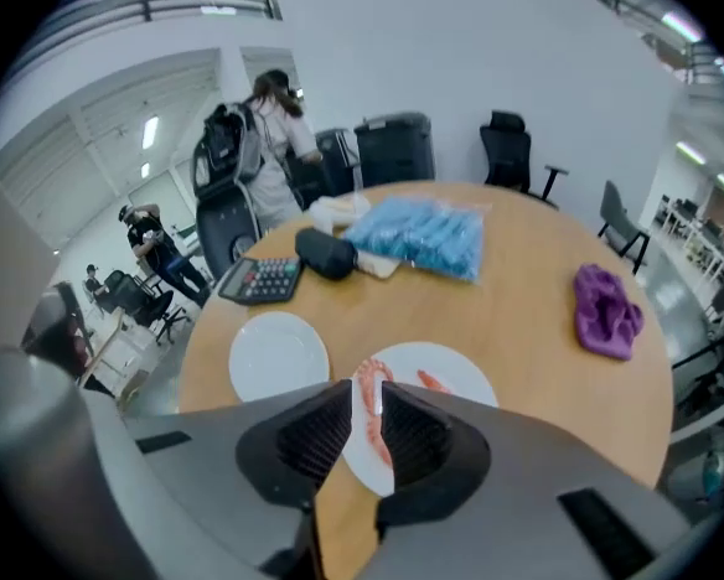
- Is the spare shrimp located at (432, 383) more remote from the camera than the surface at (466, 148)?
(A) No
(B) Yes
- (A)
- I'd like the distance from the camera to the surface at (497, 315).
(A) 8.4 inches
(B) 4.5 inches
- (A)
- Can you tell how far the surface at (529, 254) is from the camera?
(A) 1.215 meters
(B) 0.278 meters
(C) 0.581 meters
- (B)
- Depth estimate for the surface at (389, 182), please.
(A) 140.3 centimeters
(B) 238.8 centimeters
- (A)
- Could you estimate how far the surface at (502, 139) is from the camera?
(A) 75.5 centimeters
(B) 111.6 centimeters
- (B)
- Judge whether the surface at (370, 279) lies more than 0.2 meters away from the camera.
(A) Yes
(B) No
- (A)
